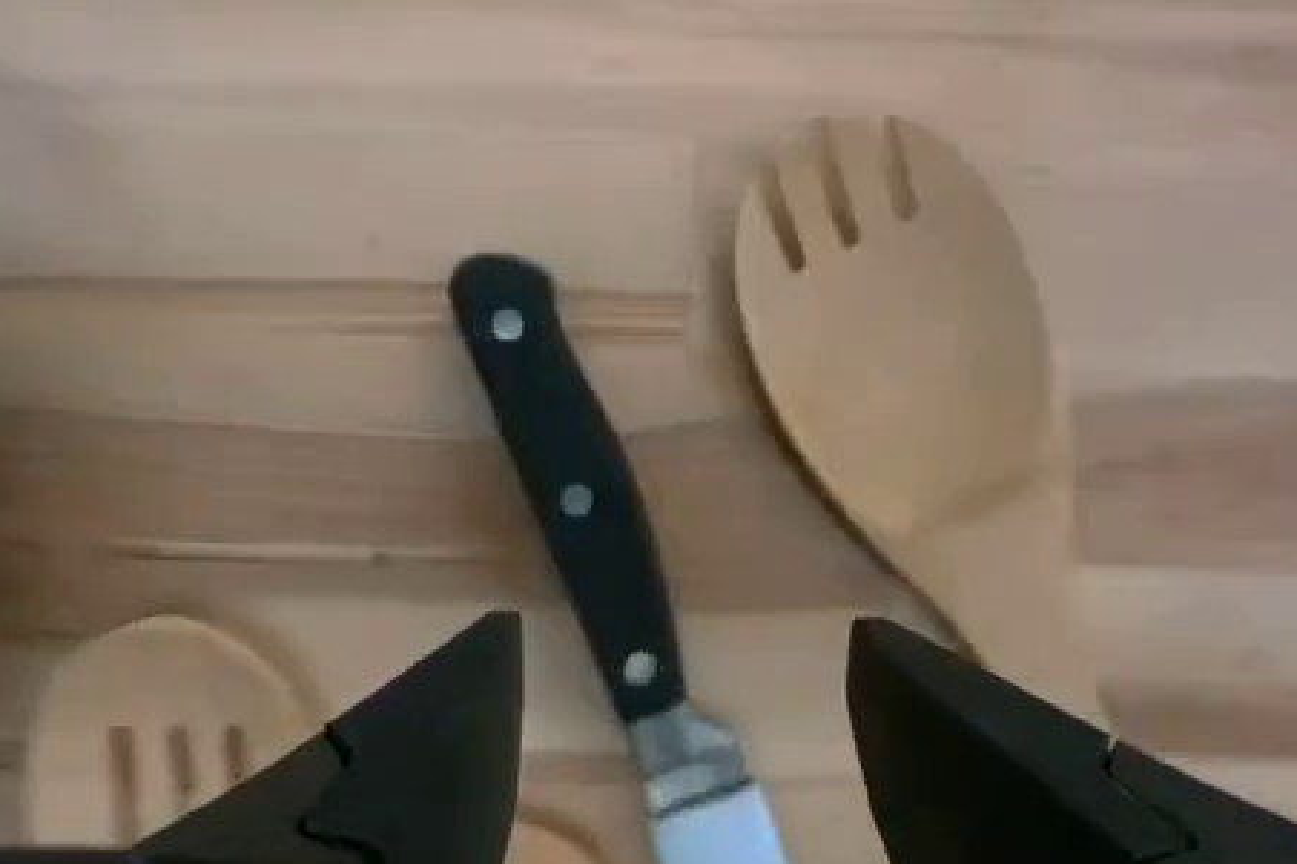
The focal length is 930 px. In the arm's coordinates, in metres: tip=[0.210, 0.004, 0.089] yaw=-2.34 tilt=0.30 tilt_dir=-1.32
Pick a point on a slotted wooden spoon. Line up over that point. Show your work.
Slotted wooden spoon: pixel (893, 365)
Where the gripper would land: (582, 553)
Error right in the image ≈ 0.071 m
Error up in the image ≈ 0.041 m
Image right, in the arm's axes = (cos(yaw), sin(yaw)) = (cos(-2.34), sin(-2.34)) = (-0.696, -0.718)
Image up, in the arm's axes = (-sin(yaw), cos(yaw)) = (0.718, -0.696)
Move = error right × image right + error up × image up = 0.071 × (-0.696, -0.718) + 0.041 × (0.718, -0.696) = (-0.020, -0.080) m
Goal = tip + move = (0.210, 0.004) + (-0.020, -0.080) = (0.190, -0.076) m
Distance to move = √((-0.020)² + (-0.080)²) = 0.082 m
Lined up before moving (within 0.02 m)? 0.082 ≥ 0.02, so no
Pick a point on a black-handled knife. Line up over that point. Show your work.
Black-handled knife: pixel (606, 624)
Where the gripper would land: (582, 553)
Error right in the image ≈ 0.005 m
Error up in the image ≈ -0.016 m
Image right, in the arm's axes = (cos(yaw), sin(yaw)) = (cos(-2.34), sin(-2.34)) = (-0.696, -0.718)
Image up, in the arm's axes = (-sin(yaw), cos(yaw)) = (0.718, -0.696)
Move = error right × image right + error up × image up = 0.005 × (-0.696, -0.718) + (-0.016) × (0.718, -0.696) = (-0.015, 0.008) m
Goal = tip + move = (0.210, 0.004) + (-0.015, 0.008) = (0.195, 0.012) m
Distance to move = √((-0.015)² + 0.008²) = 0.017 m
Lined up before moving (within 0.02 m)? 0.017 < 0.02, so yes
